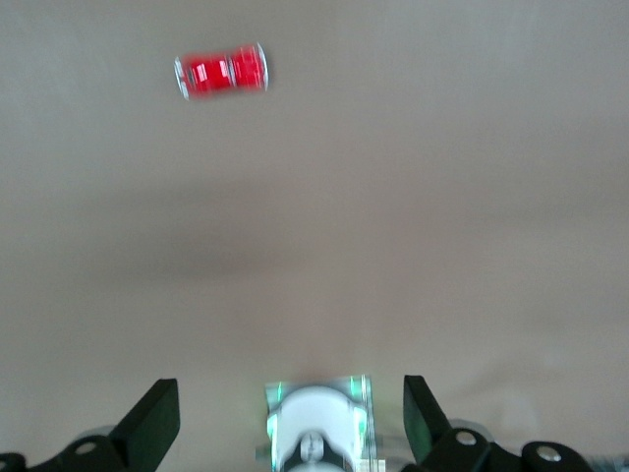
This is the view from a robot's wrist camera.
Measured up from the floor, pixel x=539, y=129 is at 0.0cm.
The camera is 53.8cm above the floor.
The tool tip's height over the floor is 41.0cm.
